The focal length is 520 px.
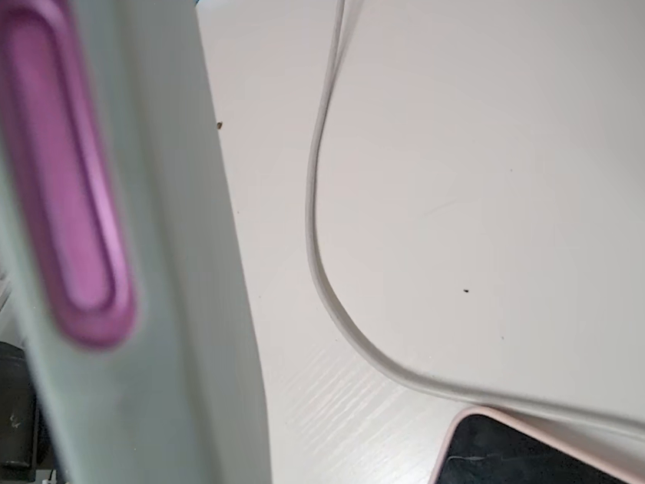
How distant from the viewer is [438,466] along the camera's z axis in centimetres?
24.4

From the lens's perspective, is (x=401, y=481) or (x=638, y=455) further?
(x=401, y=481)

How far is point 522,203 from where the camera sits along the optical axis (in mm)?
256

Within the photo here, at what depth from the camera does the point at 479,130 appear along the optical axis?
0.918ft

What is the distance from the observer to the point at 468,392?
0.812 ft

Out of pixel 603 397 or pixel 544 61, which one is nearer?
pixel 603 397

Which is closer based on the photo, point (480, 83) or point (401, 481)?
point (401, 481)

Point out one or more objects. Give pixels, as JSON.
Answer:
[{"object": "long oval cut-out", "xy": [58, 172]}]

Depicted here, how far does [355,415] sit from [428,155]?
0.445 feet

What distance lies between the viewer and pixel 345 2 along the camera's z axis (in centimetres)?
36.8

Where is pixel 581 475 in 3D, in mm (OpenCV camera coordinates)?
(96, 84, 209)

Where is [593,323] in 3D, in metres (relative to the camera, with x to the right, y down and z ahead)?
(0.106, 0.031, 0.226)

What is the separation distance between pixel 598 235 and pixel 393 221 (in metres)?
0.098

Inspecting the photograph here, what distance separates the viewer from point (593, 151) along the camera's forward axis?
0.244m

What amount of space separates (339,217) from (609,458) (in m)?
0.175

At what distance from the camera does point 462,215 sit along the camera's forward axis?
0.273m

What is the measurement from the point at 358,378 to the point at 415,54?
0.175 m

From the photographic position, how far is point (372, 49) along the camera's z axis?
34.1 cm
